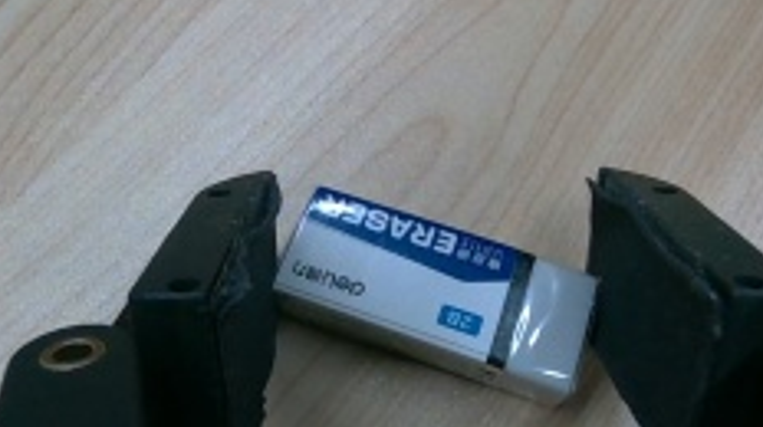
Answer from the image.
Before I do anything, I need to know how wide the eraser near (439,290) is. Report lengths in centimeters. Number only. Answer: 1.7
distance from camera to the eraser near (439,290), in centimeters? Number only. Answer: 9.2
How long is the eraser near (439,290), as best you can tell, in centimeters? Number only. Answer: 4.1
